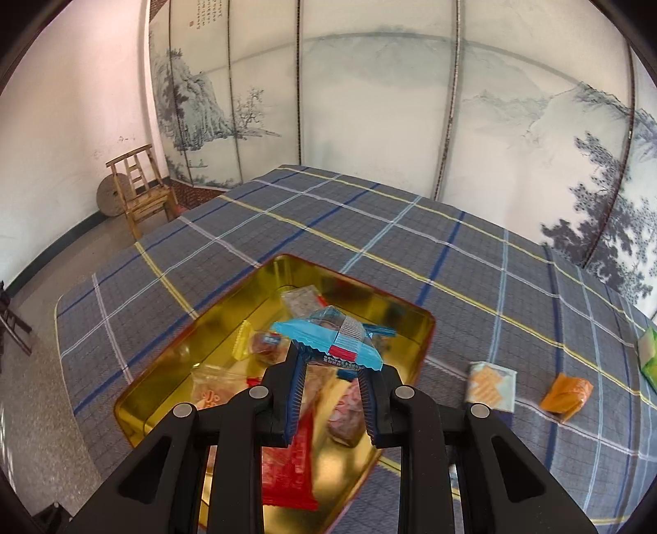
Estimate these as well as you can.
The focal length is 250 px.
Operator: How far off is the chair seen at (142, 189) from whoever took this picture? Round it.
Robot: 61 inches, roughly.
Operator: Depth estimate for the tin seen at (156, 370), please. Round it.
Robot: About 6 inches from the camera.
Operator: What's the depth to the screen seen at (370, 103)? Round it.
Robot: Its depth is about 23 inches.
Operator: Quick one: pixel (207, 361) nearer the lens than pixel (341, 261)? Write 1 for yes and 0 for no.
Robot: 1
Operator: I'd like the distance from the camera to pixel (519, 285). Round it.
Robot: Maybe 12 inches.
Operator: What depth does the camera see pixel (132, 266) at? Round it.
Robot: Its depth is about 13 inches.
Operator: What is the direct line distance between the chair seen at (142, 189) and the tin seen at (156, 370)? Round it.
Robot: 84 inches
